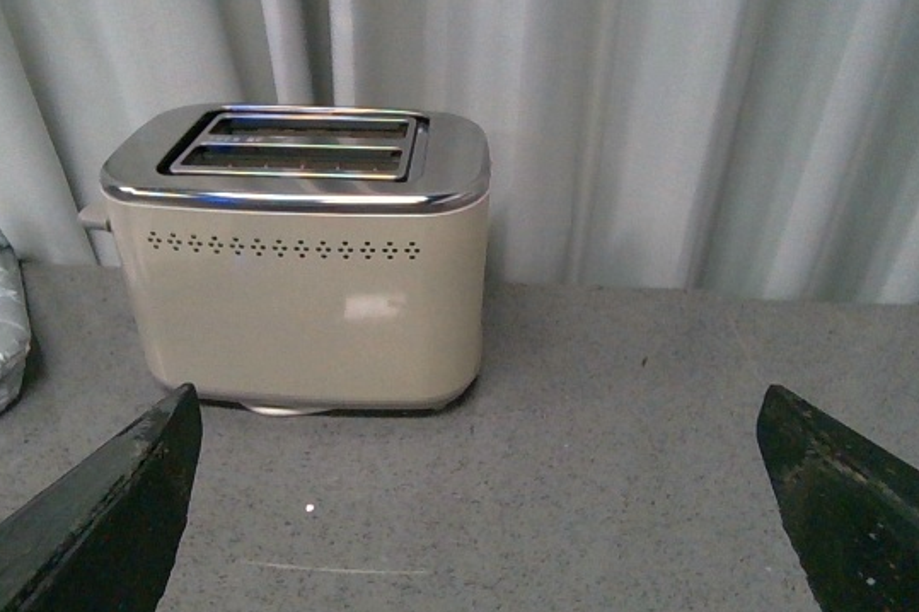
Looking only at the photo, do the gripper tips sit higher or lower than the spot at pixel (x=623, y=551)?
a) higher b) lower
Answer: a
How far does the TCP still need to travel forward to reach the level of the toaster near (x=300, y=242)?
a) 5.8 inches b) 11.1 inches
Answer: b
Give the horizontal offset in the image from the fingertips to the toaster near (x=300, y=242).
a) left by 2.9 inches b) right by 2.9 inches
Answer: a
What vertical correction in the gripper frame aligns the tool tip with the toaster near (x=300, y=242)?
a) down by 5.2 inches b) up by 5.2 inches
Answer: a
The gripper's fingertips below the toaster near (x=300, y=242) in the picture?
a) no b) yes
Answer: b
